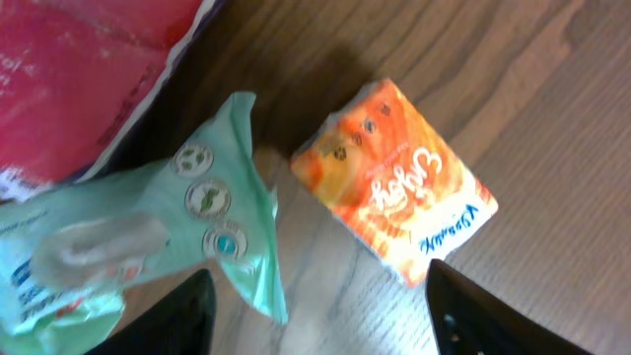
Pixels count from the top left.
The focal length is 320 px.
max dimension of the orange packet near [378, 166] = 3.0 in
